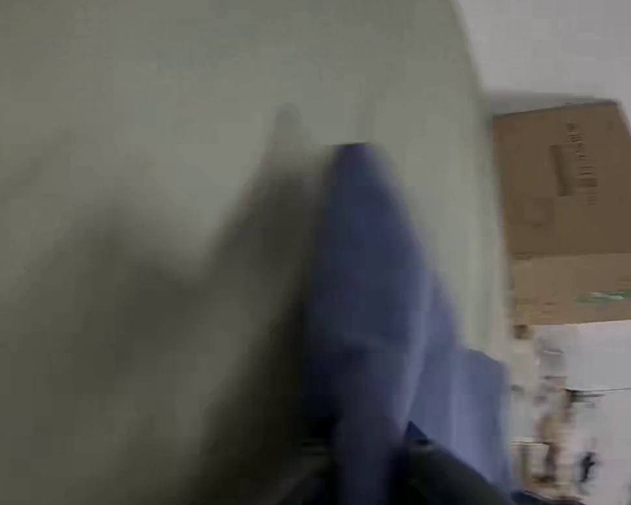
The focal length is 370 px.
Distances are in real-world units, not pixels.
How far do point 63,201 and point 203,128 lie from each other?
0.042m

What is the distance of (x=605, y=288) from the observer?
88.7cm

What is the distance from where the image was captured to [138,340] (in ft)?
0.225

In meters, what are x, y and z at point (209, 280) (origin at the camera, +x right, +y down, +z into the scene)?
(-0.025, 0.007, 0.087)

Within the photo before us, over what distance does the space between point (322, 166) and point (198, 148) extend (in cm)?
6.1

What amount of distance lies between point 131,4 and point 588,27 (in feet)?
4.091

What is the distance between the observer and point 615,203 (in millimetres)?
808

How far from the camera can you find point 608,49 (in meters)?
0.791

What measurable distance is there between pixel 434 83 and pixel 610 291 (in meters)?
1.001

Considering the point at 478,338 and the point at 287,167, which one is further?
the point at 478,338

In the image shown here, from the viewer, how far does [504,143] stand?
1.109 metres

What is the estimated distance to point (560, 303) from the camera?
103.3 centimetres

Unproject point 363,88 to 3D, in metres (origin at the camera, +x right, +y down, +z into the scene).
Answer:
(0.023, -0.088, 0.186)

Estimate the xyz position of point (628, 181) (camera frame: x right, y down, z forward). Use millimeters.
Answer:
(902, -227, 812)

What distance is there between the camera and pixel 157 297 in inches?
2.91

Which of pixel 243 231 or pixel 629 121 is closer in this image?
pixel 243 231

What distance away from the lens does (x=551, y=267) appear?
87.6 centimetres

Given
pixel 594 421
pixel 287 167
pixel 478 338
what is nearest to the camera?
pixel 287 167

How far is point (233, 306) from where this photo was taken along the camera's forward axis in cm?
9.3

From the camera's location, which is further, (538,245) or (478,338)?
(538,245)

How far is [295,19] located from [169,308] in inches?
4.84

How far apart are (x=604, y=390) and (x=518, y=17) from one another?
2.766 meters

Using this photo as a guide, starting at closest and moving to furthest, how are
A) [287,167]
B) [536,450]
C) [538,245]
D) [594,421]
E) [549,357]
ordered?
[287,167], [538,245], [536,450], [549,357], [594,421]
